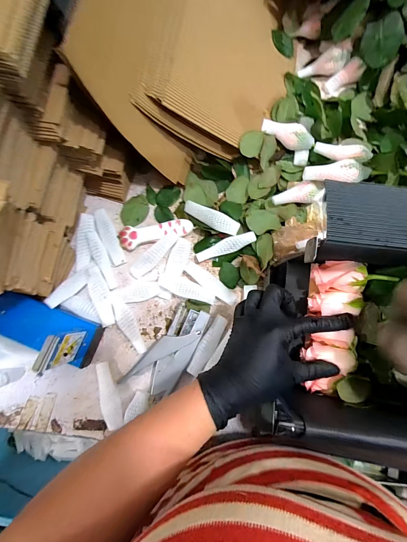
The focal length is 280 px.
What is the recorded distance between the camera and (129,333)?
0.41 m

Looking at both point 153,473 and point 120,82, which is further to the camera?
point 120,82

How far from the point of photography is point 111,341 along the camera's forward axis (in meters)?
0.41

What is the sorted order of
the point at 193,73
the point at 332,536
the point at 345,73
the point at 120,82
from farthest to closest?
the point at 345,73 > the point at 193,73 > the point at 120,82 > the point at 332,536

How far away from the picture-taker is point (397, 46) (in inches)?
15.98

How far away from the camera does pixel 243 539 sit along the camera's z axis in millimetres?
138

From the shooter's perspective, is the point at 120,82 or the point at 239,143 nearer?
the point at 120,82

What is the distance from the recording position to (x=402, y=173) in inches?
14.68

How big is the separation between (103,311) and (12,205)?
176mm

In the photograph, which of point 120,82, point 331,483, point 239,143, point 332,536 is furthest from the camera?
point 239,143

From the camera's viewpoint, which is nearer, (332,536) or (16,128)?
(332,536)

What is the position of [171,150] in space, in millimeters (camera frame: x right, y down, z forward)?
(-47, -176, 409)

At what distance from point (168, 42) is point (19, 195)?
25.6 cm

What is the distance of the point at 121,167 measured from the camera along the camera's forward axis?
402 mm

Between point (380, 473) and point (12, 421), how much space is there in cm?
51.8

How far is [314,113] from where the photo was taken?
463mm

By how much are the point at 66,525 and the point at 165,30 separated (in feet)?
1.66

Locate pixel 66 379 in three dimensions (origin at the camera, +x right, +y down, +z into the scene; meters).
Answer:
(-0.199, 0.158, 0.409)

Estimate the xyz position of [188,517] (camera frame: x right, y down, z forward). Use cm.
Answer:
(-0.9, 14.0, 15.9)

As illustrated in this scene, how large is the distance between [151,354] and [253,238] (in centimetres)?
22.0

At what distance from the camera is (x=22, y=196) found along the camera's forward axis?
1.016 ft

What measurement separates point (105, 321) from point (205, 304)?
14.7cm

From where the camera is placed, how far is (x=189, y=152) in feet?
1.43
